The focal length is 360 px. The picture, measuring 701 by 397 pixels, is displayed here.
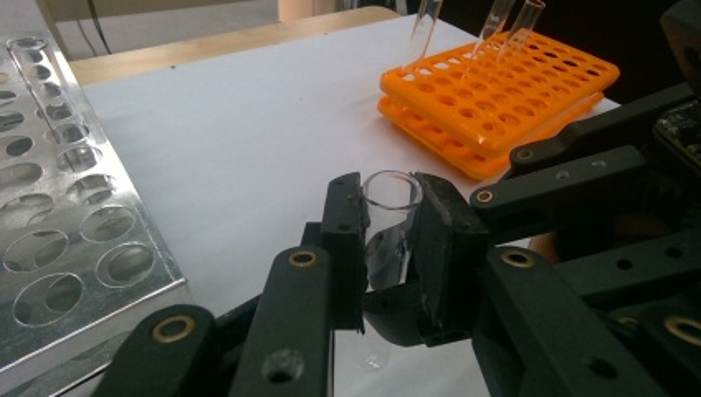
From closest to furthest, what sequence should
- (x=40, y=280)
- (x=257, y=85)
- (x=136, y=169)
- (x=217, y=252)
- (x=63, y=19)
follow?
(x=40, y=280) → (x=217, y=252) → (x=136, y=169) → (x=257, y=85) → (x=63, y=19)

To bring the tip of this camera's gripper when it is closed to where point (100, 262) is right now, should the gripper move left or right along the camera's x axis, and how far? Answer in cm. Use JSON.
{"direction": "left", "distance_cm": 10.2}

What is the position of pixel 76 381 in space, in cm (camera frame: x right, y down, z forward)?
(-9.8, 6.5, 12.7)

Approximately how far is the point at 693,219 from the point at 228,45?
1.624ft

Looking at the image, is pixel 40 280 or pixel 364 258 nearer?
pixel 364 258

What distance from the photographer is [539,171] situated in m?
0.116

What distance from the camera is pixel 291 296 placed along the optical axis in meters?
0.062

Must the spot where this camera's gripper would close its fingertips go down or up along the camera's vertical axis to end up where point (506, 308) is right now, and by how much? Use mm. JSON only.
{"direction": "down", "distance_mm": 17}

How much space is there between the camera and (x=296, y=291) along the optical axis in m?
0.063

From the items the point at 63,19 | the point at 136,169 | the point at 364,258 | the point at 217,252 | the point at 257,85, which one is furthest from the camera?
the point at 63,19

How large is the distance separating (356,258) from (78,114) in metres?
0.191

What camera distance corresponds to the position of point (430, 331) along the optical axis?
0.087 m

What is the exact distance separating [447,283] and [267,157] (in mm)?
235

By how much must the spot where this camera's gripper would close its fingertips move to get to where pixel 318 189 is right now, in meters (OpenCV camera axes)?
(-0.034, -0.009, 0.161)

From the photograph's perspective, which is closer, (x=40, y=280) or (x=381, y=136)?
(x=40, y=280)

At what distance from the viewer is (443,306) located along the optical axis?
0.081 m

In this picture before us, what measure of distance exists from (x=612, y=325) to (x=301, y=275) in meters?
0.061

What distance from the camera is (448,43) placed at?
0.492m

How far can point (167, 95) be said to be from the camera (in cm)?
33.8

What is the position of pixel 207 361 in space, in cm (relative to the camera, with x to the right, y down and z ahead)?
(-2.3, 2.6, 5.7)

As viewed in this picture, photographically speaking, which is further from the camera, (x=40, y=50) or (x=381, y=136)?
(x=381, y=136)

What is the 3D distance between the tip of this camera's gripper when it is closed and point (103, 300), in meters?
0.100

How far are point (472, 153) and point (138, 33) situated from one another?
214.6 cm

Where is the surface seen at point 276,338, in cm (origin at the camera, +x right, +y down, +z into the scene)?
(-1.1, 2.1, 5.3)

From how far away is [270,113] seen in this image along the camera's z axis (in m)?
0.334

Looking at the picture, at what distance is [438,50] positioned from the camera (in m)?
0.474

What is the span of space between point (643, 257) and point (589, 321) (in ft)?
0.146
